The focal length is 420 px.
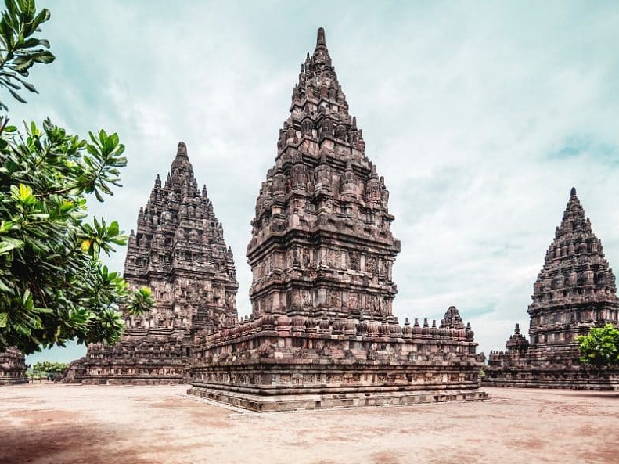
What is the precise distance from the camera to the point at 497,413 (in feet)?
45.9

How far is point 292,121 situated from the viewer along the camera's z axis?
1066 inches

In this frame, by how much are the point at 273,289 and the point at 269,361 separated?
8.52m

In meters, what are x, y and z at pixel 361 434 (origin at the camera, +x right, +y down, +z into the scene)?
(1.17, 4.62, 9.69)

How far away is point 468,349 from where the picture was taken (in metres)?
20.5

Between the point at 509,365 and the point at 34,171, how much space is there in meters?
38.8

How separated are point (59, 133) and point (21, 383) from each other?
44.4 m

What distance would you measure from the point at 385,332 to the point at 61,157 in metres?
14.5

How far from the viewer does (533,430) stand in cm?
1039

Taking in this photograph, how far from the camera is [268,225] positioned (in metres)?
24.3

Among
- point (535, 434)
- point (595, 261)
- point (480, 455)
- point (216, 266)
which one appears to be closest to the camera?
point (480, 455)

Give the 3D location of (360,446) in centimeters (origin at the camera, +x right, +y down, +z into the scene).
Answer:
(100, 422, 837)

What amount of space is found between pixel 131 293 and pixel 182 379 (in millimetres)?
33503

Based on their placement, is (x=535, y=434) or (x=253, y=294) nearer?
(x=535, y=434)

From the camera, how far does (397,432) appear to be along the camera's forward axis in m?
10.00

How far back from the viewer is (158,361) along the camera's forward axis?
38.0 meters

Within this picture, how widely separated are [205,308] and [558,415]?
38.4 metres

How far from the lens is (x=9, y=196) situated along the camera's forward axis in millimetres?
5727

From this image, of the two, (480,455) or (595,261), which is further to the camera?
(595,261)

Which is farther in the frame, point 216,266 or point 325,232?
point 216,266

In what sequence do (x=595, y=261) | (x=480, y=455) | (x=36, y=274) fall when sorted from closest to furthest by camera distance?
(x=36, y=274) → (x=480, y=455) → (x=595, y=261)

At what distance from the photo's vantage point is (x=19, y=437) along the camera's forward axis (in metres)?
9.37

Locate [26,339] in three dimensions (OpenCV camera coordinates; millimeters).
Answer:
(-4565, 1739, 6809)
